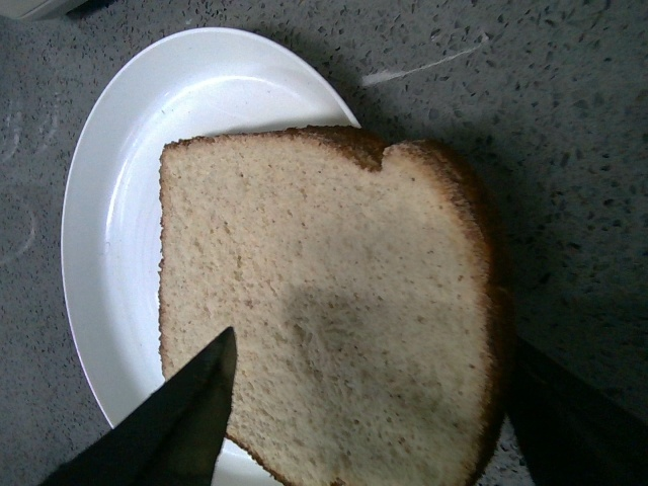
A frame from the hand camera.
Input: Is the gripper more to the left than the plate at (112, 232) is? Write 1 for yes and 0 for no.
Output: 0
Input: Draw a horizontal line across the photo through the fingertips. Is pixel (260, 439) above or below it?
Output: Pixel (260, 439) appears below the fingertips in the photo.
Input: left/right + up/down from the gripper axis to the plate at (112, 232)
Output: Move 11.7cm left and 2.6cm down.
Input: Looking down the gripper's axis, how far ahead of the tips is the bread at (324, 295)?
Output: It's 1.1cm.
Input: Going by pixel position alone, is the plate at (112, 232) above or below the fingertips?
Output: The plate at (112, 232) appears above the fingertips in the photo.
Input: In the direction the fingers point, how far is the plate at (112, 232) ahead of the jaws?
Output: About 10.6cm.
